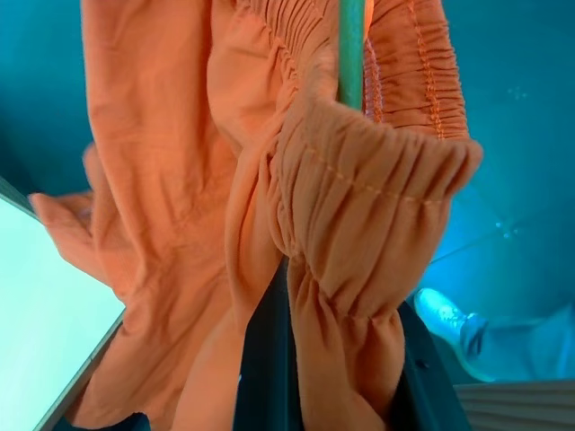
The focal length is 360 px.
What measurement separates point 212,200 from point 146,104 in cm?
5.3

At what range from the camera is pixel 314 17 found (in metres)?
0.099

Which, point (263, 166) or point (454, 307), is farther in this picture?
point (454, 307)

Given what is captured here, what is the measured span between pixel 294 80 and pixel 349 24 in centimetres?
3.5

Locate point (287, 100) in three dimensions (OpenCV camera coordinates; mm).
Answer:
(2, -35, 107)

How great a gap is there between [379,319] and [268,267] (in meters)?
0.049

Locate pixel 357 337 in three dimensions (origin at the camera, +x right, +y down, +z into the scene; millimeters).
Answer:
(13, 22, 63)

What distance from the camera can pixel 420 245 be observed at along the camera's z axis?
6.0 centimetres

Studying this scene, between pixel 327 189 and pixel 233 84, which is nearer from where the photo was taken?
pixel 327 189

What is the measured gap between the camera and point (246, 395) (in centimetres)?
5.7

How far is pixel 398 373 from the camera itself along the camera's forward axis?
0.061 meters

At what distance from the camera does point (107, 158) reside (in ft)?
0.517

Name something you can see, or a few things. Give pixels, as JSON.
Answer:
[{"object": "thin greenish wire", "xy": [350, 46]}]

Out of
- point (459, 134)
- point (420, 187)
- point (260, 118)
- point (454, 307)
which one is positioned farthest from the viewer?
point (454, 307)

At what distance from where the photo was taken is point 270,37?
0.393 feet

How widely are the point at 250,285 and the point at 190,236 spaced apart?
6.2 centimetres

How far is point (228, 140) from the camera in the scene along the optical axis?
135mm

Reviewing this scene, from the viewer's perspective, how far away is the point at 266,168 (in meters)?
0.101
